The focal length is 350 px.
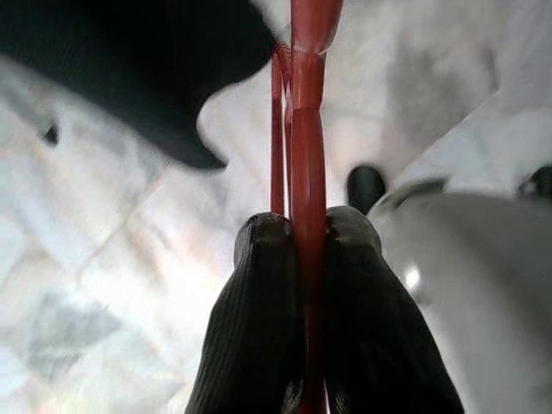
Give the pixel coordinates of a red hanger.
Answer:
(308,163)

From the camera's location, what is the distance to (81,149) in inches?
26.25

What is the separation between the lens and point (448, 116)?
1.890 ft

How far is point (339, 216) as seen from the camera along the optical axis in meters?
0.085

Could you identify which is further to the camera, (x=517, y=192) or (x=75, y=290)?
(x=75, y=290)

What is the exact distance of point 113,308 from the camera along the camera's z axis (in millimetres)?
721

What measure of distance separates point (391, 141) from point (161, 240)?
461mm

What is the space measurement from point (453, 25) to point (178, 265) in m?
0.634

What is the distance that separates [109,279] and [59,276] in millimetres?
111

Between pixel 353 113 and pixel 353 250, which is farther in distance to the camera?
pixel 353 113

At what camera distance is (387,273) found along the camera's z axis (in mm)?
67

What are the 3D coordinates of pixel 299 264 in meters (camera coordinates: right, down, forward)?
(0.005, 0.012, 0.077)

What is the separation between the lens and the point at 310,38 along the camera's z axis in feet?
0.241

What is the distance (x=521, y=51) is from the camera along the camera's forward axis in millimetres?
546

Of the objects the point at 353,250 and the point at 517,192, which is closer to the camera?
the point at 353,250

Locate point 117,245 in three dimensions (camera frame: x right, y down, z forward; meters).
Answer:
(-0.317, 0.071, 0.695)

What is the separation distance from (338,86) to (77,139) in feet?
1.620

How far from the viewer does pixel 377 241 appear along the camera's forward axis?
79mm
